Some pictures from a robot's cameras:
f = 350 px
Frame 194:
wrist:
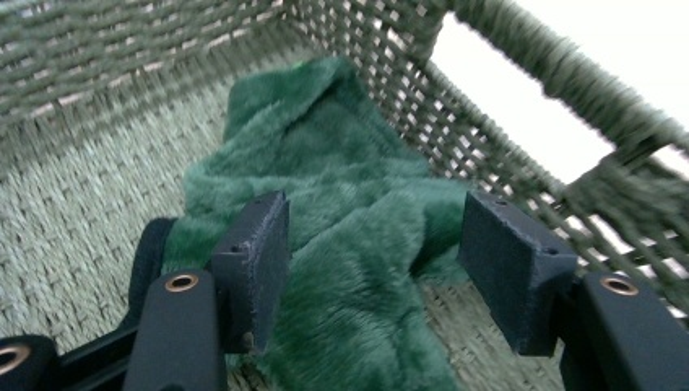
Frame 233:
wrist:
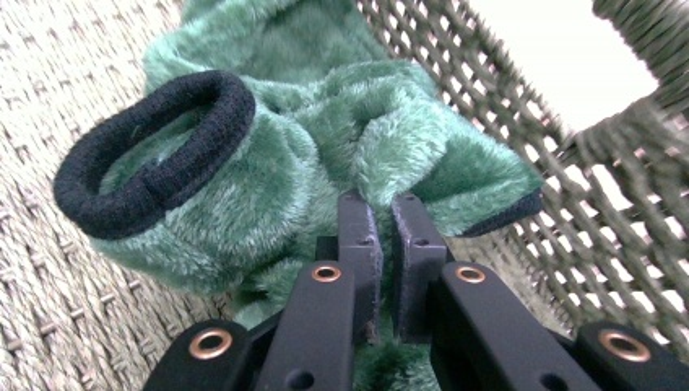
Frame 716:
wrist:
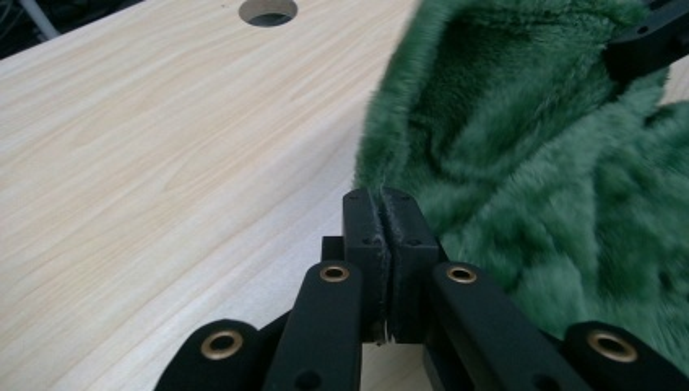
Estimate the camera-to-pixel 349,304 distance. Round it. 6 centimetres
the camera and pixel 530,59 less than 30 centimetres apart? Yes
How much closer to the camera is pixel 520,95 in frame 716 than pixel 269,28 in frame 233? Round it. 3 centimetres
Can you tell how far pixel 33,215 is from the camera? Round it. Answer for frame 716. 19 centimetres
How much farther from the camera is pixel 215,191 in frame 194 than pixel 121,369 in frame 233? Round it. 3 centimetres
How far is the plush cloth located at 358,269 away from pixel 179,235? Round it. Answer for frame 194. 9 centimetres
